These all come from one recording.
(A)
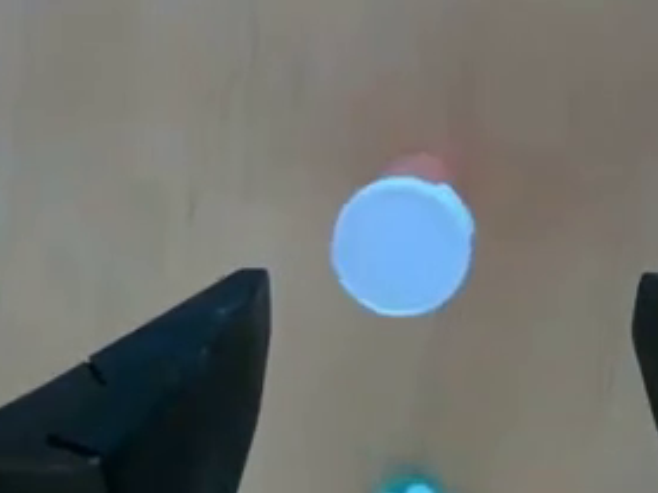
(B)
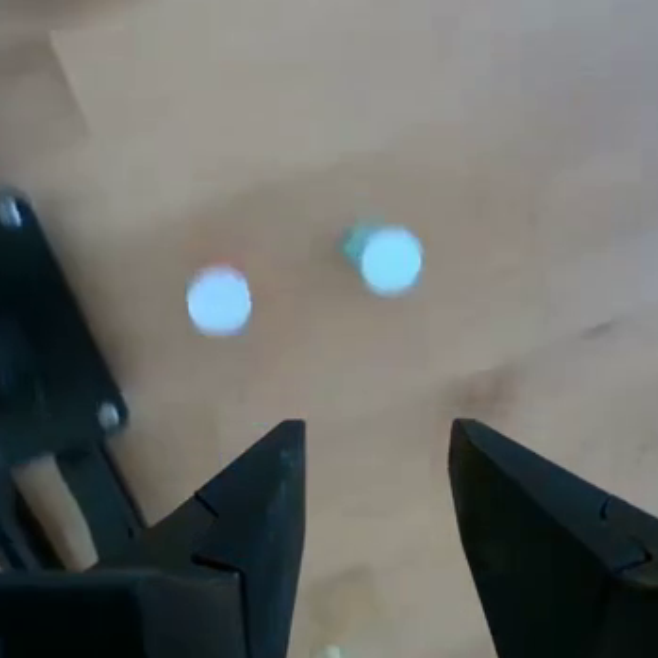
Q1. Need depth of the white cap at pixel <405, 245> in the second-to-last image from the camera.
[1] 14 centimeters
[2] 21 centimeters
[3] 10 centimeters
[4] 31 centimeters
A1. 1

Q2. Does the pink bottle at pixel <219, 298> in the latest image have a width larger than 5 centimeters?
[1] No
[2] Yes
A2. 1

